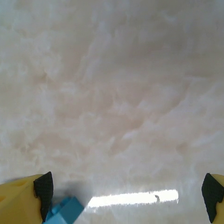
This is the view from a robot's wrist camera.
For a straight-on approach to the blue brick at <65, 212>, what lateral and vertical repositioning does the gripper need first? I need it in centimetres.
6.3 cm to the left, then 10.0 cm down.
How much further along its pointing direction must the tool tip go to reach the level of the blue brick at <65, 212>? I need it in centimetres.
5.6 cm.
